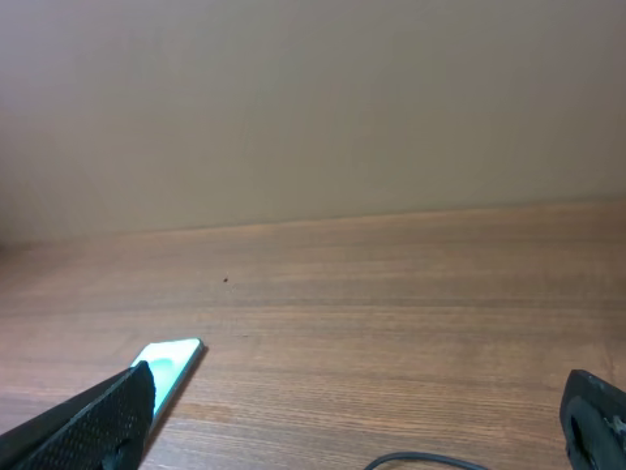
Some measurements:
Operator question: is the phone located at x=172, y=357 on the right of the gripper? True or false? False.
Measured only along the gripper's pointing direction, how far away from the fingertips is the phone located at x=172, y=357? 26.0 cm.
